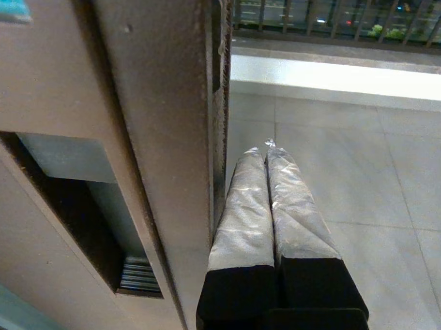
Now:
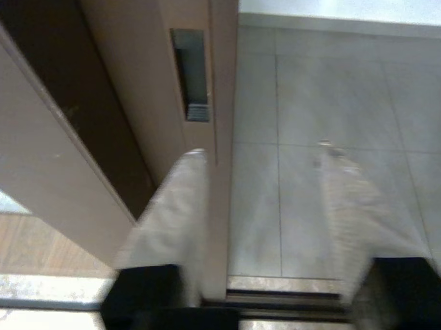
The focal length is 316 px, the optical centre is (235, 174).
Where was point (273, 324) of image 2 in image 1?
out of view
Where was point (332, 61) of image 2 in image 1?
[333, 130]
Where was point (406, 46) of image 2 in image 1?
[409, 118]
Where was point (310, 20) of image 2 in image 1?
[311, 90]
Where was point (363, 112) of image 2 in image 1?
[367, 184]
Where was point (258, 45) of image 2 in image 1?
[258, 112]
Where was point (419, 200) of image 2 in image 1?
[435, 286]
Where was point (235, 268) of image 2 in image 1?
out of view
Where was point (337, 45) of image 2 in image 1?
[338, 115]
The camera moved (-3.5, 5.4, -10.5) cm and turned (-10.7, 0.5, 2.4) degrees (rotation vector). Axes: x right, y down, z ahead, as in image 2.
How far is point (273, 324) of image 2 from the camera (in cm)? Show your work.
Same point in image 1: out of view, so can't triangulate
Estimated depth ~ 107.4 cm
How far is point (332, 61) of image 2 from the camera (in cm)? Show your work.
Same point in image 1: (333, 130)
Lens distortion: small
Corrected for the turn = (333, 130) rotated by (10.7, -0.5, -2.4) degrees = (331, 63)
Parallax in y = 63 - 61 = 2 px, too small to triangulate
Estimated depth ~ 165.7 cm
